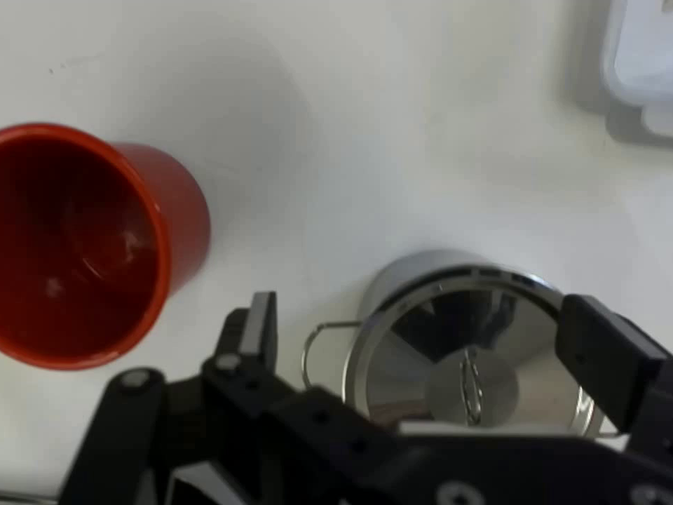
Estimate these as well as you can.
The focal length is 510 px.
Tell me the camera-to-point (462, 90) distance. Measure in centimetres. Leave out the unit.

24.6

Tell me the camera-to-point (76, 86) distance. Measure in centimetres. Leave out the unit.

25.6

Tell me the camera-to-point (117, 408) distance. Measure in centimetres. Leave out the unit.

9.8

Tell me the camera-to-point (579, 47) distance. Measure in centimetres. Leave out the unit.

24.0

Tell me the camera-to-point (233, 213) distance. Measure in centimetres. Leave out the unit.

26.4

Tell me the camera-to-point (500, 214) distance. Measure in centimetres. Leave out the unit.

25.6

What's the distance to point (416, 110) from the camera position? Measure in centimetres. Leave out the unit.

24.9

